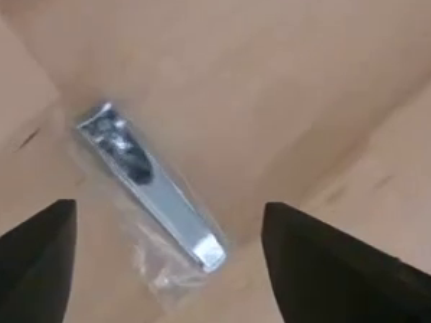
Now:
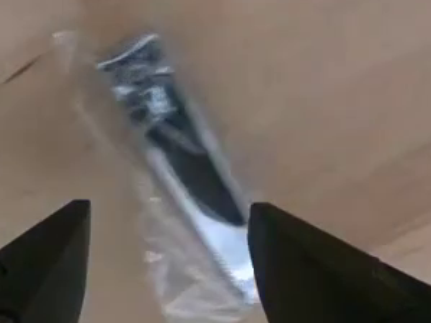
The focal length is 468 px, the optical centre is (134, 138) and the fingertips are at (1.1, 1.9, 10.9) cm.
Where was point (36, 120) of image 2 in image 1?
[44, 168]
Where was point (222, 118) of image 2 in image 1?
[162, 146]
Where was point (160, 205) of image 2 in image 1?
[133, 209]
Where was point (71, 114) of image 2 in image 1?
[68, 160]
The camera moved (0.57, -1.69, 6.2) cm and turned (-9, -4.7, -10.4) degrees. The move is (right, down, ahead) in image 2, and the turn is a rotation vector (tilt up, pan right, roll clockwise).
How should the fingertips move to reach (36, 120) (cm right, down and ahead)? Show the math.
Same point in image 1: (44, 168)
Lens distortion: small
Without the rotation = (44, 168) rotated by (9, 4.7, 10.4) degrees = (86, 82)
Disparity in x = 86 - 36 = 50 px
Pixels from centre = 86 - 134 = -48 px
Depth = (focal length * move right - pixels from centre * move ahead) / disparity = (468 * 0.57 - (-48) * 6.2) / 50 = (266.76 - (-297.6)) / 50 = 564.36 / 50 = 11.3 cm
Right of the camera = (x - centre x) * depth / focal length = (36 - 134) * 11.3 / 468 = -2.4 cm
Down from the camera = (y - centre y) * depth / focal length = (120 - 138) * 11.3 / 468 = -0.4 cm
Offset = (right, down, depth) - fingertips = (-2.4, -0.4, 11.3) - (1.1, 1.9, 10.9) = (-3.5, -2.3, 0.4) cm
Would the fingertips close on that exact spot? no
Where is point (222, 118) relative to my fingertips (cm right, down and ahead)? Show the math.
Same point in image 1: (162, 146)
Lens distortion: small
Without the rotation = (162, 146) rotated by (9, 4.7, 10.4) degrees = (206, 81)
Disparity in y = 81 - 118 = -37 px
Pixels from centre = 81 - 138 = -57 px
Depth = (focal length * move down - pixels from centre * move ahead) / disparity = (468 * (-1.69) - (-57) * 6.2) / (-37) = (-790.92 - (-353.4)) / (-37) = -437.52 / (-37) = 11.8 cm
Right of the camera = (x - centre x) * depth / focal length = (222 - 134) * 11.8 / 468 = 2.2 cm
Down from the camera = (y - centre y) * depth / focal length = (118 - 138) * 11.8 / 468 = -0.5 cm
Offset = (right, down, depth) - fingertips = (2.2, -0.5, 11.8) - (1.1, 1.9, 10.9) = (1.1, -2.4, 0.9) cm
Would the fingertips close on that exact spot? no
